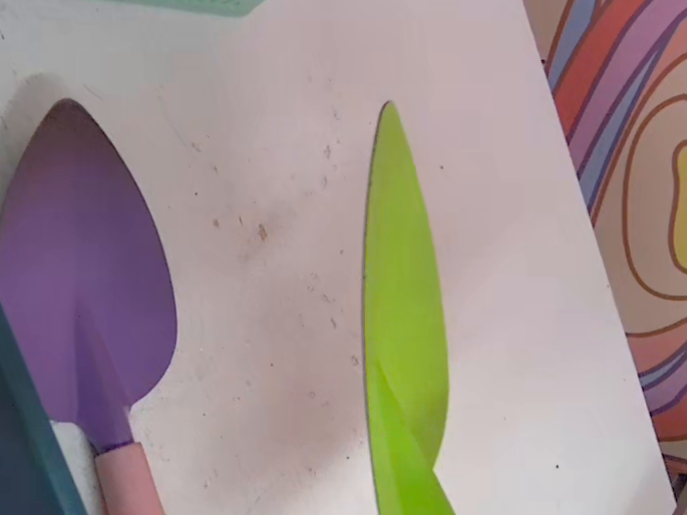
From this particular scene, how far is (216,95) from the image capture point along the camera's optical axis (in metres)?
0.293

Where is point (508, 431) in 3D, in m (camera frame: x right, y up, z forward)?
(0.091, -0.098, 0.426)

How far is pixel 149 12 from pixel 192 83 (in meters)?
0.031

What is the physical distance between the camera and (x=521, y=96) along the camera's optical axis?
50.8 cm

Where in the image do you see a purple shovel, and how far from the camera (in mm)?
(96, 273), 225 mm

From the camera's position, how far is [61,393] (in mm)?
211

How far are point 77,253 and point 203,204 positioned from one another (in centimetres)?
6.9

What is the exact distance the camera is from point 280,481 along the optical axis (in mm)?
282

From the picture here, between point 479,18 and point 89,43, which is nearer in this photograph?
point 89,43

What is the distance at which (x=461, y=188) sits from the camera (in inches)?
17.01

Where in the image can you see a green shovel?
[403, 334]

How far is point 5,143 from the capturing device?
0.705ft

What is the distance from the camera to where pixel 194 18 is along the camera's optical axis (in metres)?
0.293

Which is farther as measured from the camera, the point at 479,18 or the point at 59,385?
the point at 479,18

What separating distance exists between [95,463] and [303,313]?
0.399 feet

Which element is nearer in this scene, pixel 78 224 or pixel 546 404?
pixel 78 224

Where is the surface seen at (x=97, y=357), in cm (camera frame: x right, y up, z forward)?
(-8.7, -3.3, 22.4)

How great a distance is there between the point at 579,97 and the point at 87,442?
19.54 inches

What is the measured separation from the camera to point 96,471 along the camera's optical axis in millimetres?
217
